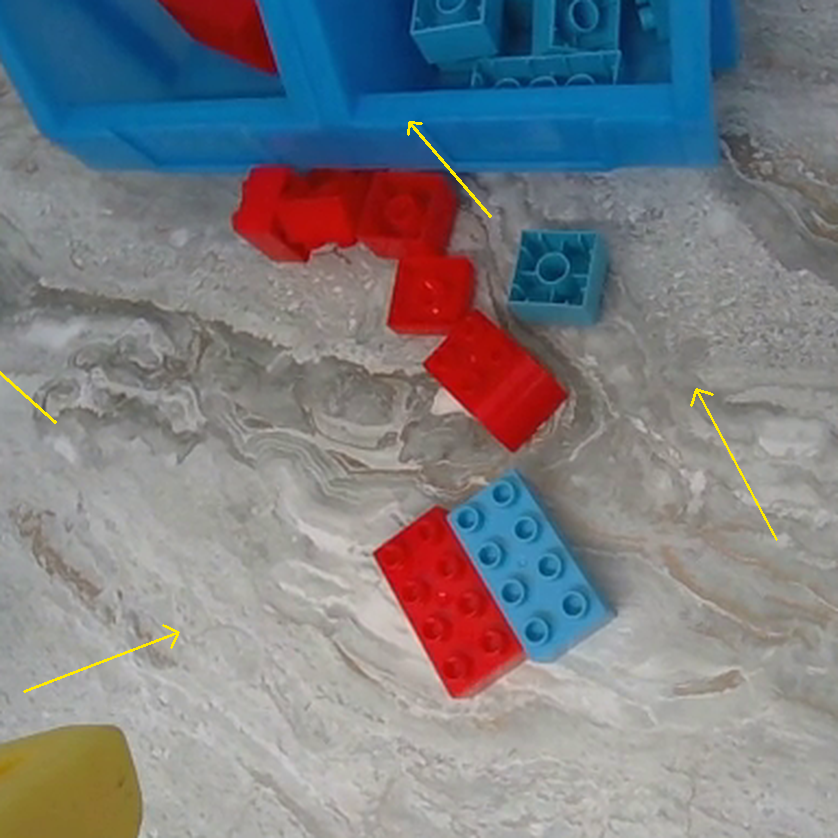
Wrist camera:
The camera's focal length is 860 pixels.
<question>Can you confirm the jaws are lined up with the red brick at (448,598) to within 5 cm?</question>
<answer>No.</answer>
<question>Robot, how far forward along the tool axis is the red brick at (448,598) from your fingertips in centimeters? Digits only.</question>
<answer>18.5</answer>
